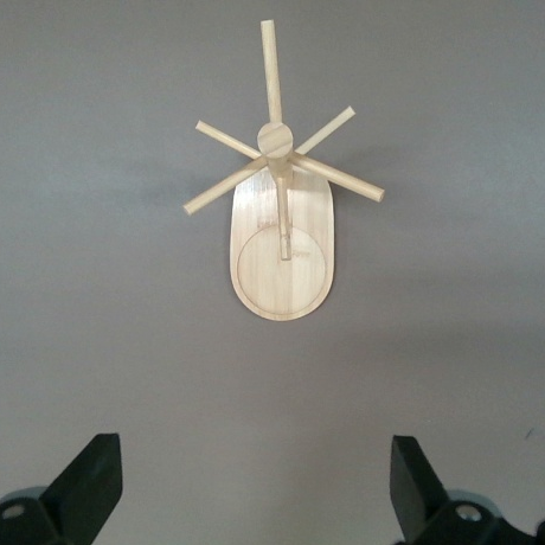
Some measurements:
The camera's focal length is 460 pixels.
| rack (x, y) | <281, 225> |
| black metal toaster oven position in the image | can't see any black metal toaster oven |
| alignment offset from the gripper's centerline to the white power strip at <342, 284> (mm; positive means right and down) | not in view |
